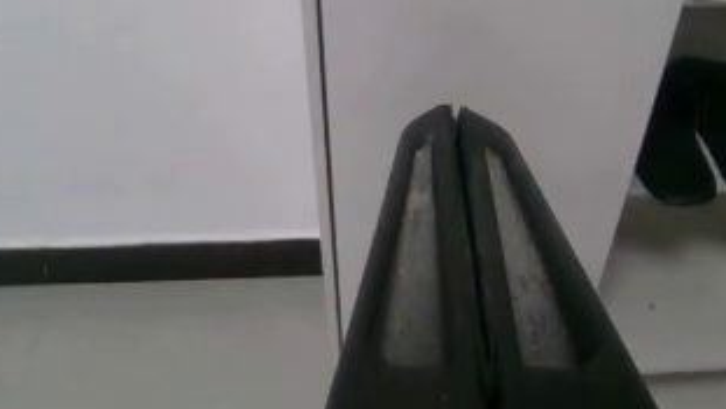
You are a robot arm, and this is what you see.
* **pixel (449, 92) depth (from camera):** 0.473 m.
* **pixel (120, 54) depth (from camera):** 0.736 m.
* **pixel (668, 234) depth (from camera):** 0.839 m.
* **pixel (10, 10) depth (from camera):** 0.699 m.
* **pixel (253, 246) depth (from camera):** 0.921 m.
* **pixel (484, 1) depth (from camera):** 0.428 m.
